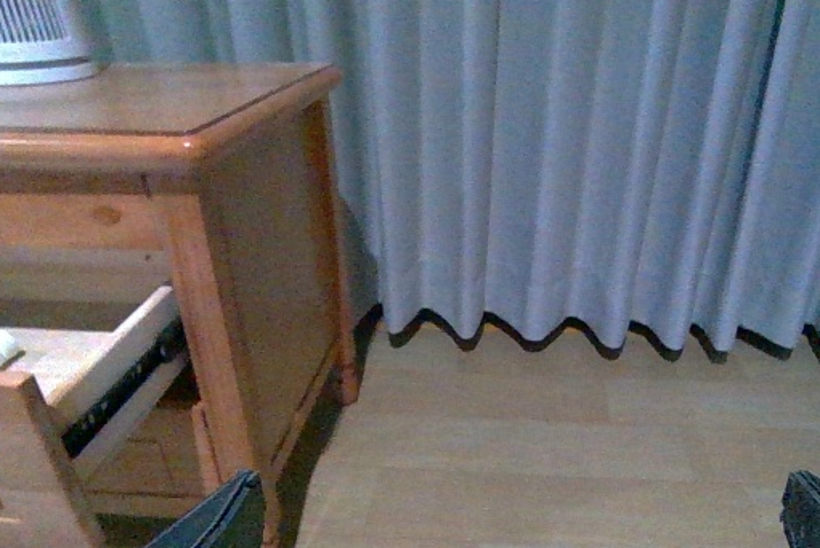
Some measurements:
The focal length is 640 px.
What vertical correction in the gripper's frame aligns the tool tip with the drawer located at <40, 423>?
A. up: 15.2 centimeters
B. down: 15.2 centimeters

B

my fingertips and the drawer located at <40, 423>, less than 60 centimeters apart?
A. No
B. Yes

B

